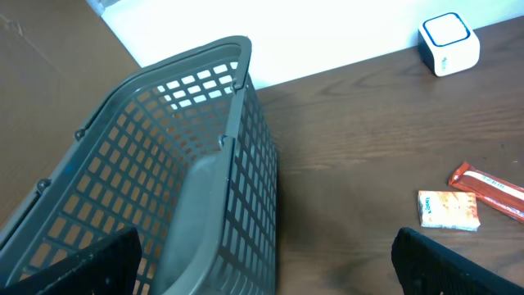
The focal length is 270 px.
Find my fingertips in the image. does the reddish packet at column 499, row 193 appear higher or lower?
higher
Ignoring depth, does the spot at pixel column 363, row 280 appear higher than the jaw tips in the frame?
no
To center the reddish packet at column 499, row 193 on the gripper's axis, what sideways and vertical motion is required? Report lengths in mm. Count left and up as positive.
[-341, -156]
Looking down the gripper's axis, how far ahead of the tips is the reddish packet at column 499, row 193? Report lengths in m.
0.242
